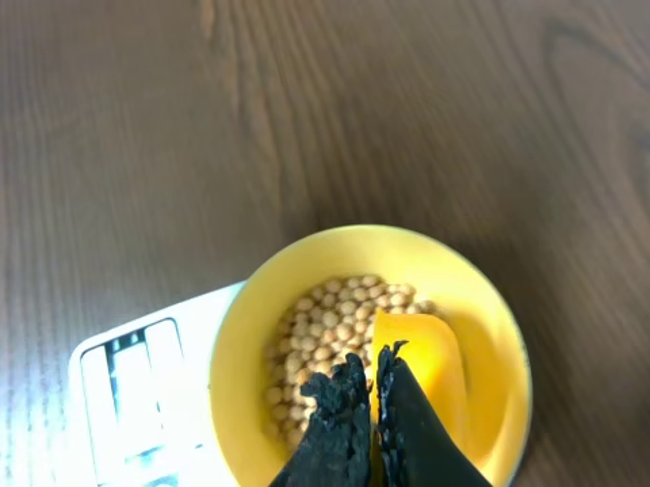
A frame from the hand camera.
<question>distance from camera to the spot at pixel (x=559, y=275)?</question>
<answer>10.0 inches</answer>
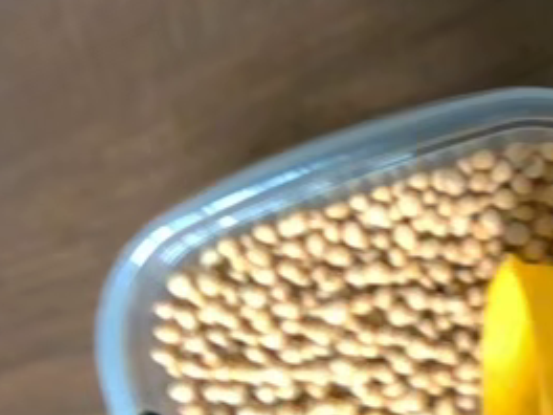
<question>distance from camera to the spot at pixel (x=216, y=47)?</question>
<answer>10.5 inches</answer>
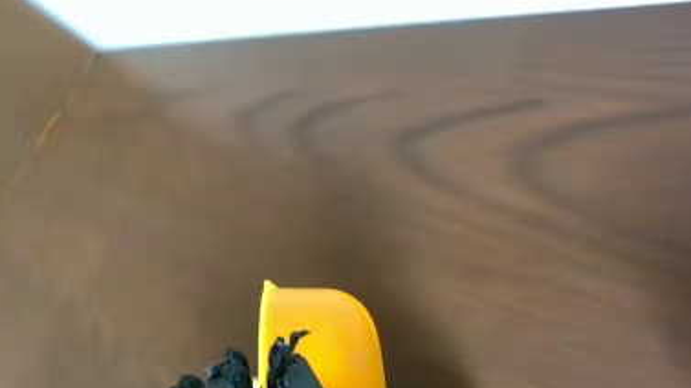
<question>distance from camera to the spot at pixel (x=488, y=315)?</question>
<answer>13.1 inches</answer>
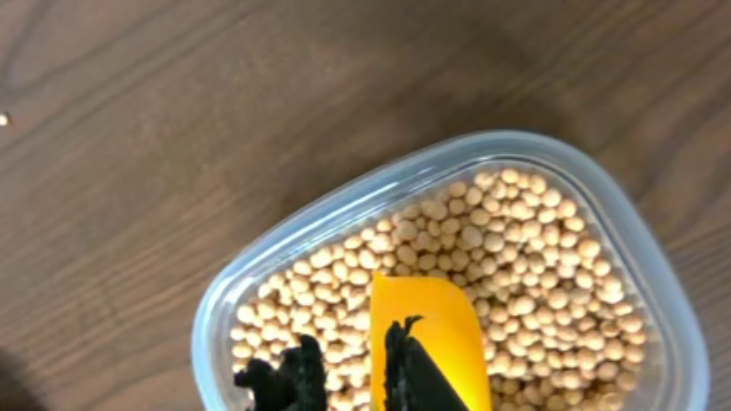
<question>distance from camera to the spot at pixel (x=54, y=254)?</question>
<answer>12.0 inches</answer>
